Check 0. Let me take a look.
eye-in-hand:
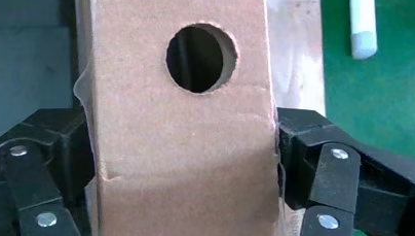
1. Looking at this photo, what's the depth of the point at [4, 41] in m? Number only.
0.392
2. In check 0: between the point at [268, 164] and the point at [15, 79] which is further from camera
point at [15, 79]
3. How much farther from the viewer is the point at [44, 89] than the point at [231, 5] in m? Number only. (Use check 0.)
0.285
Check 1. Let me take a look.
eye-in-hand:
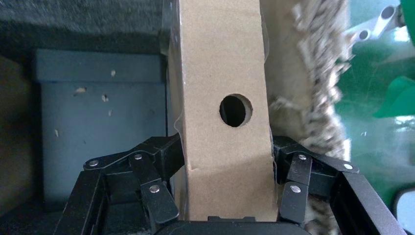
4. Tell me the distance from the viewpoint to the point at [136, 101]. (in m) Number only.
0.303
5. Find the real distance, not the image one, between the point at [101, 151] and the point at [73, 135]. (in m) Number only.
0.041
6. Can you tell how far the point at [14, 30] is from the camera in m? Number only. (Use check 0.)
0.393
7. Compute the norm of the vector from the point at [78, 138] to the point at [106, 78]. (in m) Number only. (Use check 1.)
0.089
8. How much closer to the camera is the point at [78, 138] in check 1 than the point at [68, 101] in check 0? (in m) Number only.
0.135
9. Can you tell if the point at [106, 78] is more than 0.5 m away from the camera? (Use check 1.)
No
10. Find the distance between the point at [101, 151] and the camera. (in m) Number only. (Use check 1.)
0.294
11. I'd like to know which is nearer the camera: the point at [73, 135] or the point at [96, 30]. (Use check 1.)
point at [96, 30]
